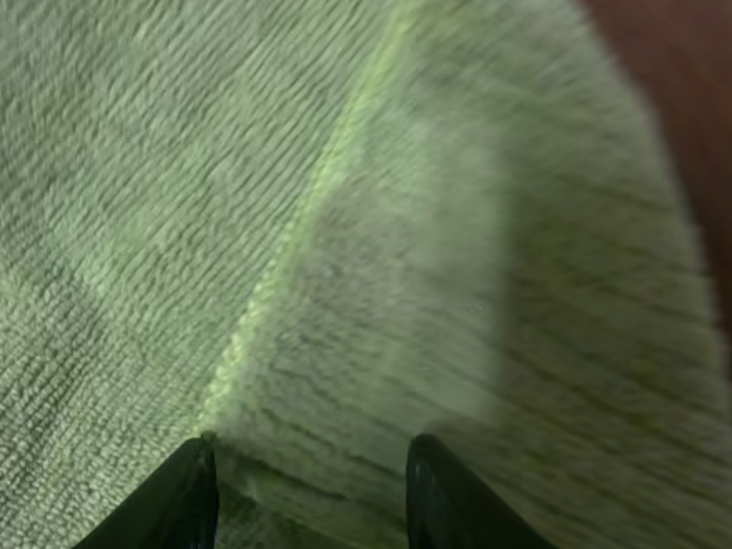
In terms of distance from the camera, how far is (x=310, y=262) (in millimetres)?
109

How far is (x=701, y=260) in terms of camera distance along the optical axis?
127mm

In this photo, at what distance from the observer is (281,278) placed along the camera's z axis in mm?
107

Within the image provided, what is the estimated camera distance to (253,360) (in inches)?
4.09

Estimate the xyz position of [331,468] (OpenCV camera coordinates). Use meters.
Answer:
(-0.007, 0.037, 0.103)

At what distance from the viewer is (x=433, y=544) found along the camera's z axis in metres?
0.08

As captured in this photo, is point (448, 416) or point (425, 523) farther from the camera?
point (448, 416)

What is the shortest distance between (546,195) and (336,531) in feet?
0.27

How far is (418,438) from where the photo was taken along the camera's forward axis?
100mm

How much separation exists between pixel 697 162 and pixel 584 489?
78 millimetres

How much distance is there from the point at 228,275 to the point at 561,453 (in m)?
0.08

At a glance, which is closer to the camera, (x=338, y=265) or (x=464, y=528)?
(x=464, y=528)

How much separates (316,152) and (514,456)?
0.07m

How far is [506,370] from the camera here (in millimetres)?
113

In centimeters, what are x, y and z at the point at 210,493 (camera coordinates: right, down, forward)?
(-2.6, 3.7, 8.8)

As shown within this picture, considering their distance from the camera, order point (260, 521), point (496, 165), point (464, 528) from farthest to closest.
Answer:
point (496, 165) → point (260, 521) → point (464, 528)

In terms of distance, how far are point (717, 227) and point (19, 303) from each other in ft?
0.49

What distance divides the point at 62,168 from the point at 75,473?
59 mm

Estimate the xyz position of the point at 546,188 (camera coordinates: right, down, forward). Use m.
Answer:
(0.038, -0.018, 0.121)

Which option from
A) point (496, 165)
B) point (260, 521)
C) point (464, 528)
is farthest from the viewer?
point (496, 165)

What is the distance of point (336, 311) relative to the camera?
0.11 m

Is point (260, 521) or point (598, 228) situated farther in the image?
point (598, 228)

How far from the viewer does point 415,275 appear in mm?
113
